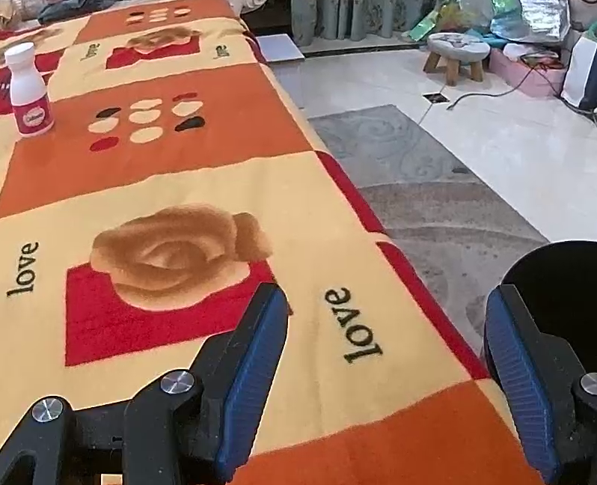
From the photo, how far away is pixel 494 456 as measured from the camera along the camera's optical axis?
208 mm

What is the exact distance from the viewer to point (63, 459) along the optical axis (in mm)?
66

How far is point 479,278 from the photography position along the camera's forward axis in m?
0.948

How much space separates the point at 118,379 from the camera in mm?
255

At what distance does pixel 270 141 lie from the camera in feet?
1.471

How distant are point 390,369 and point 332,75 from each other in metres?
1.724

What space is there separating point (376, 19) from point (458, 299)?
5.826ft

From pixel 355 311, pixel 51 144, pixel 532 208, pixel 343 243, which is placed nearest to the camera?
pixel 355 311

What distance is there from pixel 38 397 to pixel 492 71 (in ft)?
6.651

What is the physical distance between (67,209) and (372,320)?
0.280 metres

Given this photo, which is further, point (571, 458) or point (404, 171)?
point (404, 171)

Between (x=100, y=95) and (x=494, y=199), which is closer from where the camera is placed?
(x=100, y=95)

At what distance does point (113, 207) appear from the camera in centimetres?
37.8

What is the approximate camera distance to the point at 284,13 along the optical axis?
2.114 metres

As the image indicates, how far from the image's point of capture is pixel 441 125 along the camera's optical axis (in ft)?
4.816

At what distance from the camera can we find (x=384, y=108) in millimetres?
1566

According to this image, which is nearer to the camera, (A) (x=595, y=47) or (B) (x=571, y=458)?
(B) (x=571, y=458)

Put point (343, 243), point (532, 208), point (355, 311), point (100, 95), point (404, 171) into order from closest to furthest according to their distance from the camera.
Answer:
point (355, 311) < point (343, 243) < point (100, 95) < point (532, 208) < point (404, 171)

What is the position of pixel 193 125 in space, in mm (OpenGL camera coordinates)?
(-115, 121, -476)

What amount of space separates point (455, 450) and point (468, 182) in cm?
111.3

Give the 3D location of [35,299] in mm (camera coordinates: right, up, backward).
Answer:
(-196, -47, -301)

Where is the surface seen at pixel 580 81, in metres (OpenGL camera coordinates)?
(1.133, 0.645, -1.540)

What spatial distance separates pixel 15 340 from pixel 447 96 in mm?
1706
